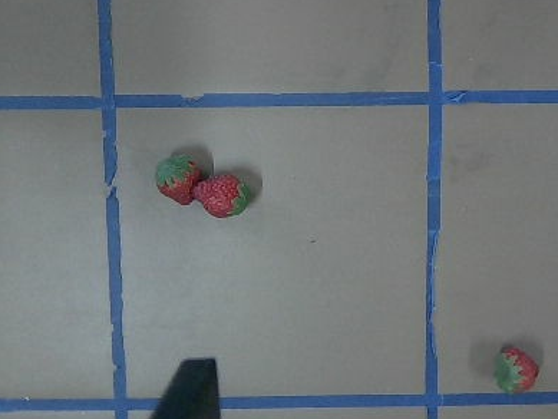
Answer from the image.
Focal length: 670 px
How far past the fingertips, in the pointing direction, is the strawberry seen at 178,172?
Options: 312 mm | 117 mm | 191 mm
312 mm
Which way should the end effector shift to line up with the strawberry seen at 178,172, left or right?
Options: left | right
left
